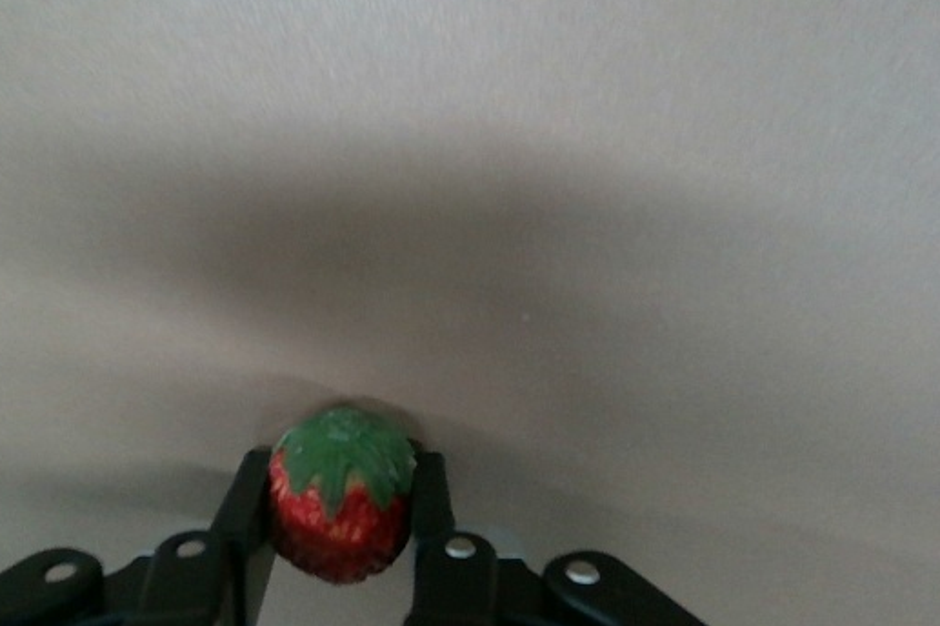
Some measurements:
Query: I'm about to grab the strawberry. How wide is it? Report lengths in cm.
Result: 2.7
Query: i need the depth for the strawberry
Report lengths in cm.
Result: 13.5
